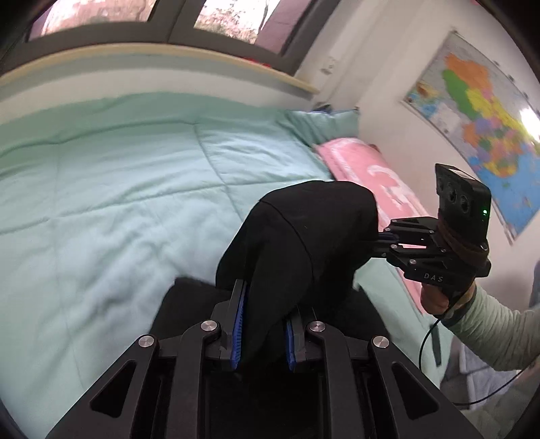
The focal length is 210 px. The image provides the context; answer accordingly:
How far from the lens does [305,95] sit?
2.825 ft

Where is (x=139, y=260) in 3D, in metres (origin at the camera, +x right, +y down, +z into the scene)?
(-0.197, 0.050, 0.275)

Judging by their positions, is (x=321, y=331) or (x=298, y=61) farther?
(x=298, y=61)

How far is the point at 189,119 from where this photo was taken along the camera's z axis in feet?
1.655

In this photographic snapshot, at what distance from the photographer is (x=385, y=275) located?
21.36 inches

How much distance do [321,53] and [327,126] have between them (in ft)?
1.387

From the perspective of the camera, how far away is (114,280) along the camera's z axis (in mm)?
234

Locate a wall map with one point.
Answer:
[479, 128]

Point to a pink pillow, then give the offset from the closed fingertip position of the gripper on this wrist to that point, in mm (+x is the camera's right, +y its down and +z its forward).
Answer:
(364,169), offset (385, -267, 611)

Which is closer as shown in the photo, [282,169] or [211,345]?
[211,345]

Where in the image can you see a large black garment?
(303, 230)

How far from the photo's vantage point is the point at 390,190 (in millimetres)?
692

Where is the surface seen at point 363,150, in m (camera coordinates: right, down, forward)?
(0.417, -0.337, 0.790)

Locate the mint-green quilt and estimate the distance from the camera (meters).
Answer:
(118, 203), 0.303 meters

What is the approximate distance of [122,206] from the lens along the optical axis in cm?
30.5

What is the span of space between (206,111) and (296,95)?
0.505 m

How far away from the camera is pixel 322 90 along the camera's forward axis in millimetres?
861

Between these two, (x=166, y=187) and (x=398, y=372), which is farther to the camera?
(x=166, y=187)

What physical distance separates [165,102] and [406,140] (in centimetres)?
108.2

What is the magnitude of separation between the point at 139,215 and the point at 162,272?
4.45 inches

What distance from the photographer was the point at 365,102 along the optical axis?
2.769 feet
